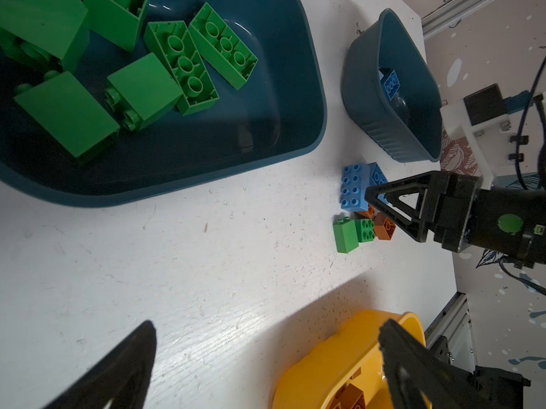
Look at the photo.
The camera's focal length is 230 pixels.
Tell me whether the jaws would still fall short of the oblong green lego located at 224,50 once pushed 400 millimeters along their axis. No.
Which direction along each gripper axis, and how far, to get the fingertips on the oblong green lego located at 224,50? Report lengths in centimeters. 3.7 to the left; 10.8 up; 19.0 forward
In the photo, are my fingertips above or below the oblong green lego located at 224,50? Below.
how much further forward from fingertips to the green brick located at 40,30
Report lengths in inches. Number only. 3.8
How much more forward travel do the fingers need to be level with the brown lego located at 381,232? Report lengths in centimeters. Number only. 25.0
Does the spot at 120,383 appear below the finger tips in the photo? Yes.
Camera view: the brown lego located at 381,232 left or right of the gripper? right
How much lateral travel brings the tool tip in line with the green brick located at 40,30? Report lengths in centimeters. 12.7 to the left
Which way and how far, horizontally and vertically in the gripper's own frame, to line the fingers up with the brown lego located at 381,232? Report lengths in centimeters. 19.0 to the right; 12.6 down
